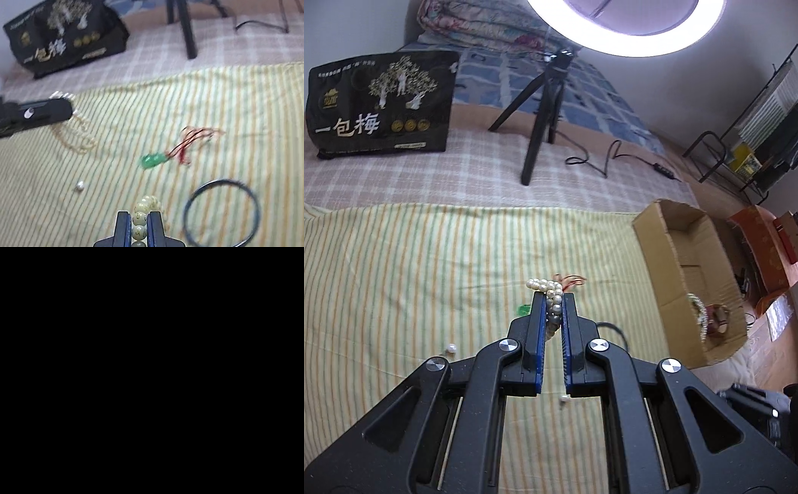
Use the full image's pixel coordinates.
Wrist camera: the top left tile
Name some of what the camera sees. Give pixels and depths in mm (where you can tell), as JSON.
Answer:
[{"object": "dark blue bangle", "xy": [221, 216]}, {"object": "pale yellow bead bracelet", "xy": [141, 230]}, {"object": "loose pearl", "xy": [80, 186], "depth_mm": 278}]

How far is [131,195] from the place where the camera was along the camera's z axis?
9.74 inches

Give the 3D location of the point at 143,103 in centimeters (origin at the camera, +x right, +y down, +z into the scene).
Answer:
(-1.2, -2.7, 33.4)

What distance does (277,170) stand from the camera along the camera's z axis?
0.212 meters

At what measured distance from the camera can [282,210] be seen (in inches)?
7.35

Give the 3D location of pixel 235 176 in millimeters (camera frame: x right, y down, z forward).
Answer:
(79, 48, 224)

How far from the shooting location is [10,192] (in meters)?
0.313

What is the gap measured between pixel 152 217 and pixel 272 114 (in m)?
0.202

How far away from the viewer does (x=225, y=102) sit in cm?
28.7

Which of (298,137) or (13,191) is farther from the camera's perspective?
(13,191)

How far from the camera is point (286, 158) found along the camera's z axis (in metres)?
0.215

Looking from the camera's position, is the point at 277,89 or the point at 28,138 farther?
the point at 28,138

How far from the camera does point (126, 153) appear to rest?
0.947 feet

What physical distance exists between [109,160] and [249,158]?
157mm

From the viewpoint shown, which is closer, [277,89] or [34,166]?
[277,89]

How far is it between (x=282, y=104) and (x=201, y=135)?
100 mm

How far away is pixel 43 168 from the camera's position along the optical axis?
1.048ft

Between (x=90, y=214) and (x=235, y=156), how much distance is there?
16.2cm
